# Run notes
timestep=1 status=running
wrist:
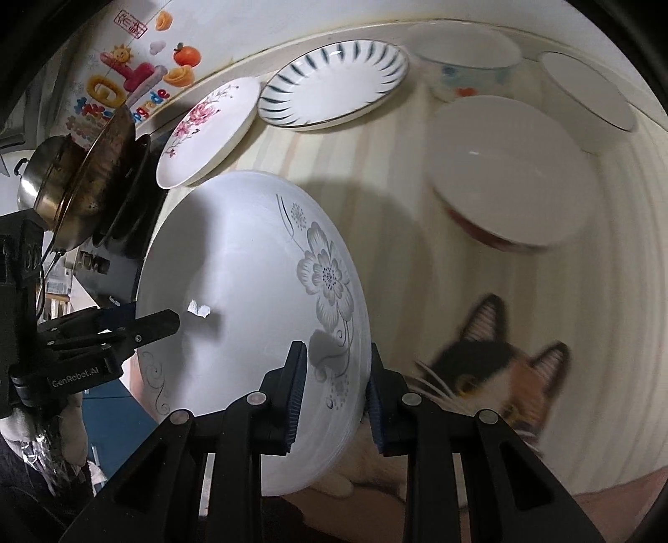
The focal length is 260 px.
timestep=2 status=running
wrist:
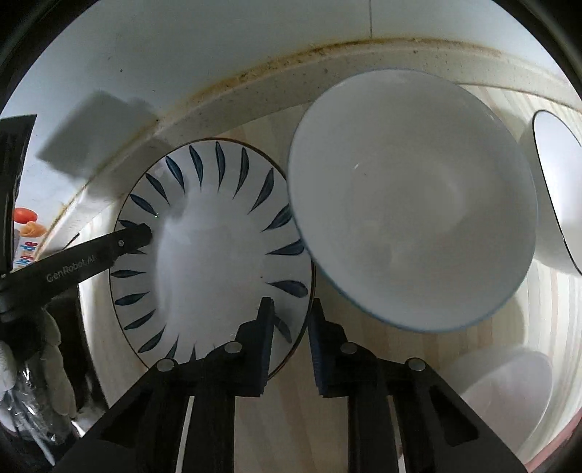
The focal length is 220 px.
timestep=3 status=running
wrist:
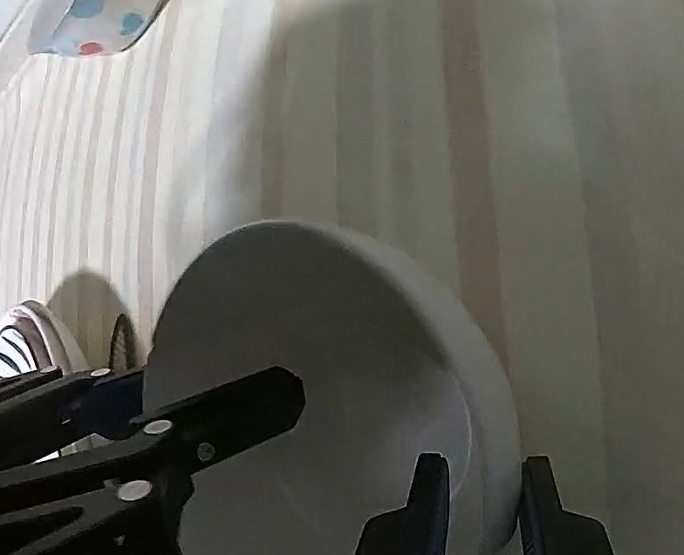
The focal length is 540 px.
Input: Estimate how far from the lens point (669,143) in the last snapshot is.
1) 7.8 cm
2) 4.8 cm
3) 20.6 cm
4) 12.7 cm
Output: 4)
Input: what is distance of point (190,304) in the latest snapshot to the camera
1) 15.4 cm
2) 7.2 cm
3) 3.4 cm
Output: 1)
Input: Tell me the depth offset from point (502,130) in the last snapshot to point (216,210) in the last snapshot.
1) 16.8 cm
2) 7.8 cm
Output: 2)
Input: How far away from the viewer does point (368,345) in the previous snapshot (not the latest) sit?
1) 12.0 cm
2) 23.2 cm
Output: 1)
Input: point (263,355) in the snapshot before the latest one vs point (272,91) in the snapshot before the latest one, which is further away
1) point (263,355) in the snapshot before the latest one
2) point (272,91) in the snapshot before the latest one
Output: 2)
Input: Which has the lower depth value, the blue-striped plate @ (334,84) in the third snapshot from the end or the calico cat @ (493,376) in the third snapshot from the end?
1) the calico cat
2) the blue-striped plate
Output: 1)
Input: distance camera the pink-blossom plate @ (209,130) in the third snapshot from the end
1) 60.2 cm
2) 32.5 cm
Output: 2)
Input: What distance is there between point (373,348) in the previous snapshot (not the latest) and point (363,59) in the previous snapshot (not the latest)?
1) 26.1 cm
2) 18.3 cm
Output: 2)
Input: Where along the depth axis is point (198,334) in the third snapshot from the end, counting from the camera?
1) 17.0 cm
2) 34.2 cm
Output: 1)
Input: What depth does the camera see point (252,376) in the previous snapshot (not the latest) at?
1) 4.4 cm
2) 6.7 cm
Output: 2)
